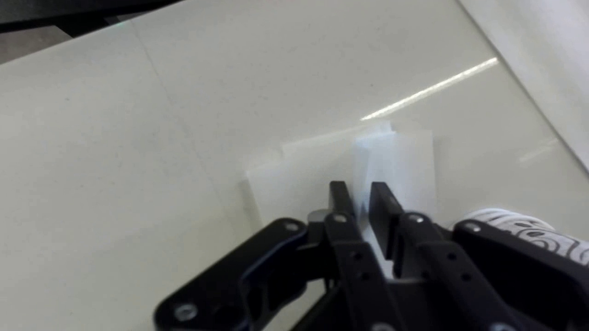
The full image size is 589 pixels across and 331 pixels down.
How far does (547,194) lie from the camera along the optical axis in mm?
229

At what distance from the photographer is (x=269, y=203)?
0.187 m

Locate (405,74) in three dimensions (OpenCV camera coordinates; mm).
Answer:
(64, -54, 200)

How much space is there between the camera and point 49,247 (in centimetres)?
16.4

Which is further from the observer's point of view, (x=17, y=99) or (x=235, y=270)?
(x=17, y=99)

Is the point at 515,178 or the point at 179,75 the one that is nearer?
the point at 179,75

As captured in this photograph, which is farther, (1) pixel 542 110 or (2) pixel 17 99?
(1) pixel 542 110

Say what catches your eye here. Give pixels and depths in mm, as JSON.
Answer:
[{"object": "folded paper", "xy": [400, 160], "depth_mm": 197}]

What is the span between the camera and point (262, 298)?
0.103 metres

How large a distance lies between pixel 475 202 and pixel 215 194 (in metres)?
0.162

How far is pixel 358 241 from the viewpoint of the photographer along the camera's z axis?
0.109 metres

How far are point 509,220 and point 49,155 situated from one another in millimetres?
249

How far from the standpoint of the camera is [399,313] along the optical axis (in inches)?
2.99

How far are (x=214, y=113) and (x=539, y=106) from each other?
0.207 metres

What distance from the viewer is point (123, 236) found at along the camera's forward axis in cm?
17.1

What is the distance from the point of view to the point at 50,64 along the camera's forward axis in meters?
0.159

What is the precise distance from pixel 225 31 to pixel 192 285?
133mm

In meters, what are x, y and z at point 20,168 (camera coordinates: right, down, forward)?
(-0.131, 0.001, 0.159)
